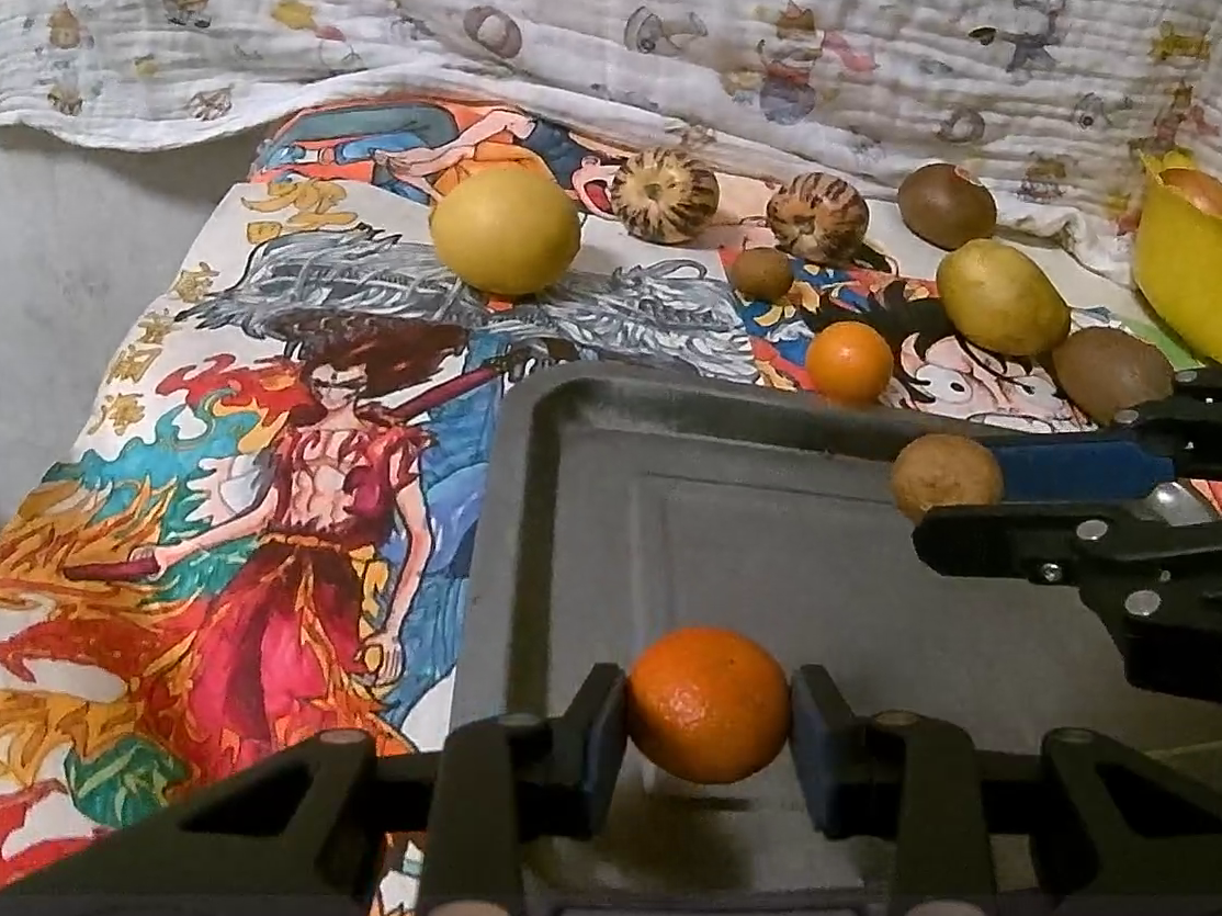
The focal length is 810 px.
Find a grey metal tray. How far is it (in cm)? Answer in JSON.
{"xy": [591, 563], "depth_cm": 23.2}
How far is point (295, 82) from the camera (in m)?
0.415
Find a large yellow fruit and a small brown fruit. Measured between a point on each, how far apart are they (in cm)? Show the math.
Large yellow fruit: pixel (506, 230), depth ≈ 31.1 cm
Small brown fruit: pixel (761, 272), depth ≈ 37.2 cm
Offset across the image ≈ 10.7 cm
Depth offset = 37.2 − 31.1 = 6.1 cm
Distance = √(offset across the image² + depth offset²) = √(10.7² + 6.1²) = 12.3 cm
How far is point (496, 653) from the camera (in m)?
0.181
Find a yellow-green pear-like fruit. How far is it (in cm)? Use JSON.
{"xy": [1003, 296], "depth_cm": 37.2}
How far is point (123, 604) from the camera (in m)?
0.176
